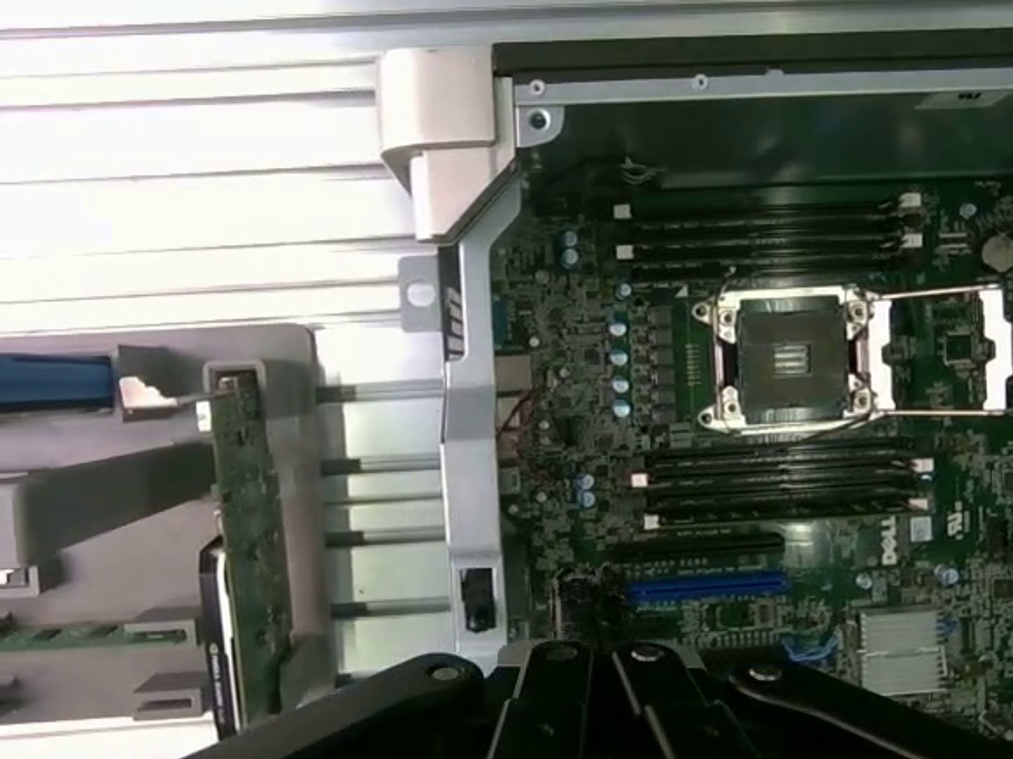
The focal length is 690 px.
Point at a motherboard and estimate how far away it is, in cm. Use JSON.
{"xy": [773, 421], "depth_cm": 36.2}
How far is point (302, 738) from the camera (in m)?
0.08
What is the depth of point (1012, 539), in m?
0.37
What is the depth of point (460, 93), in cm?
20.6
